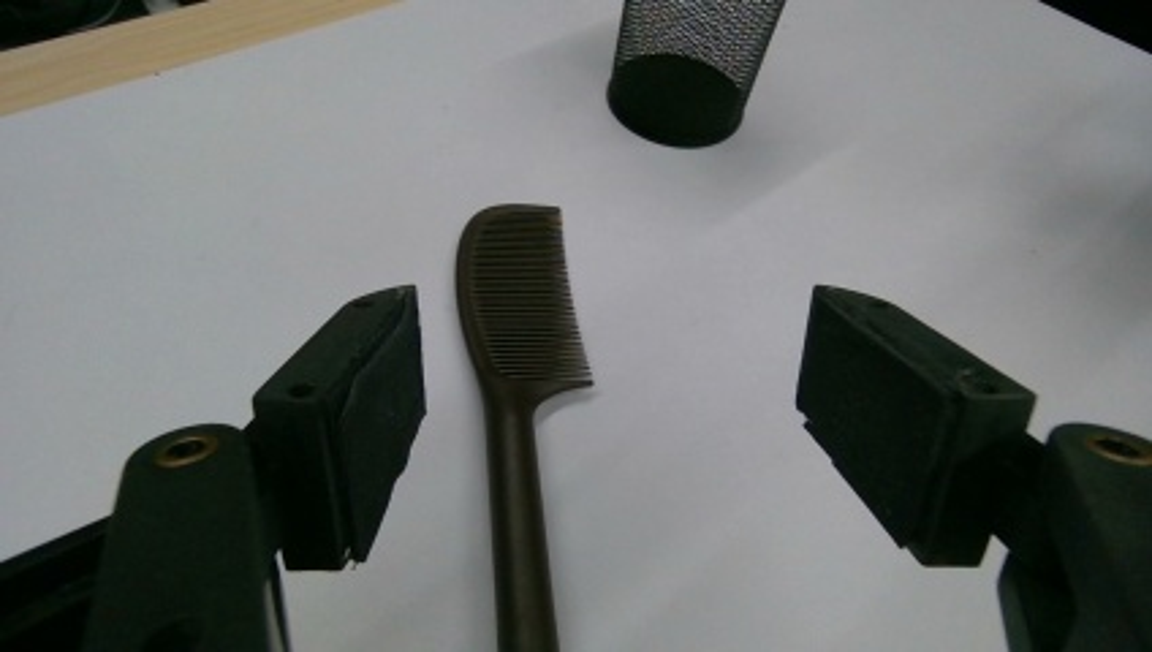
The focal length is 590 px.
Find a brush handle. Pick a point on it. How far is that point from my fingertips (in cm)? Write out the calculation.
Where the fingertips would meet: pixel (628, 336), depth ≈ 11.2 cm
Brush handle: pixel (525, 612), depth ≈ 18.2 cm
Ahead = object depth - fingertip depth = 18.2 - 11.2 = 7.0 cm
Right of the fingertips ≈ -2.5 cm
Down from the fingertips ≈ 8.6 cm
Total distance = √(ahead² + right² + down²) = √(7.0² + (-2.5)² + 8.6²) = 11.4 cm
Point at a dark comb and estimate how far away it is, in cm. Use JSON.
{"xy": [514, 294], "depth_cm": 26.5}
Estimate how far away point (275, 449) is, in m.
0.072
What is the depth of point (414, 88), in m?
0.344
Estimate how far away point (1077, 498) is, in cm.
6.2
